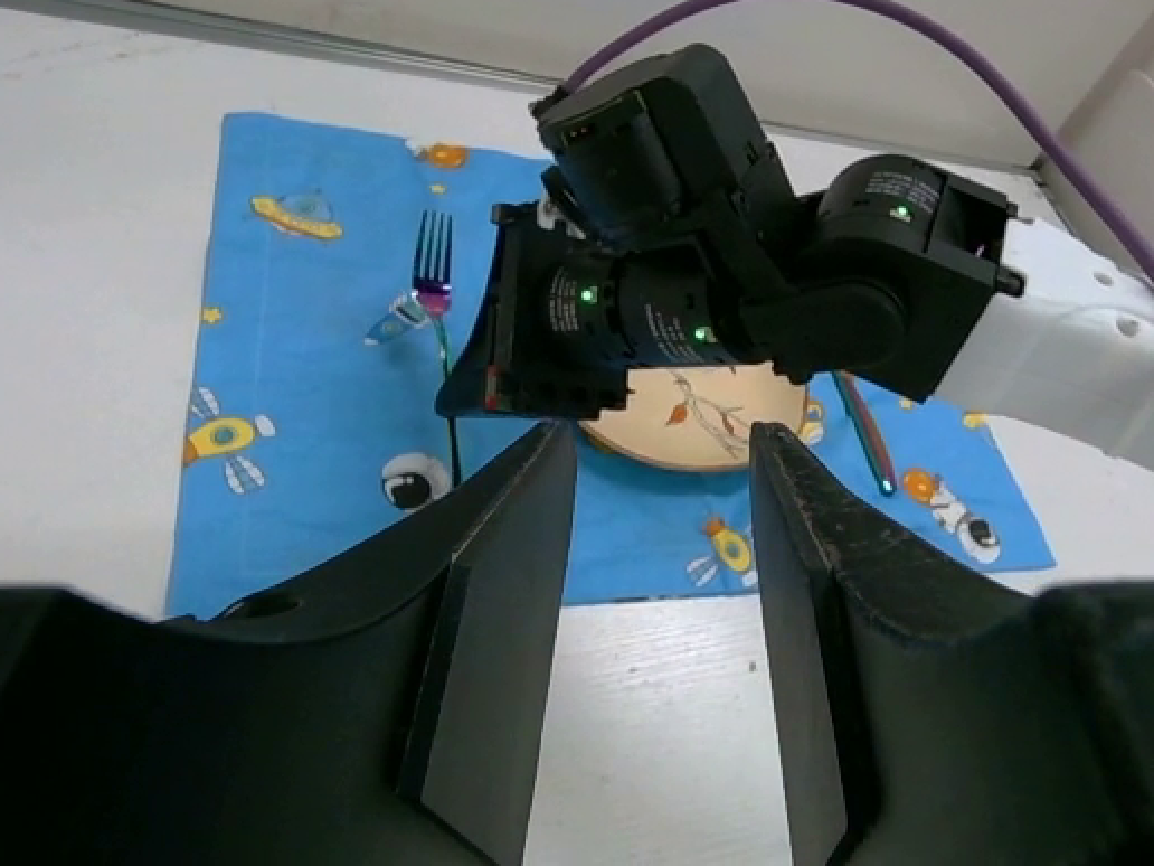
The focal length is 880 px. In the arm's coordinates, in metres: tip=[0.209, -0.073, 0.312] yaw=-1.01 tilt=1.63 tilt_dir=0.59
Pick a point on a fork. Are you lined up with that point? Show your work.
Fork: pixel (437, 267)
Where the gripper would land if lowered vertically: (392, 849)
Gap right in the image ≈ -0.045 m, ignoring height (the point only appears right of the landing spot because of the viewpoint)
Gap up in the image ≈ 0.326 m
Image right, in the arm's axes = (cos(yaw), sin(yaw)) = (cos(-1.01), sin(-1.01)) = (0.532, -0.847)
Image up, in the arm's axes = (-sin(yaw), cos(yaw)) = (0.847, 0.532)
Move = gap right × image right + gap up × image up = -0.045 × (0.532, -0.847) + 0.326 × (0.847, 0.532) = (0.252, 0.212) m
Goal = tip + move = (0.209, -0.073) + (0.252, 0.212) = (0.461, 0.139) m
Length of the move = √(0.252² + 0.212²) = 0.329 m
Lined up (within 0.02 m)? 0.329 ≥ 0.02, so no
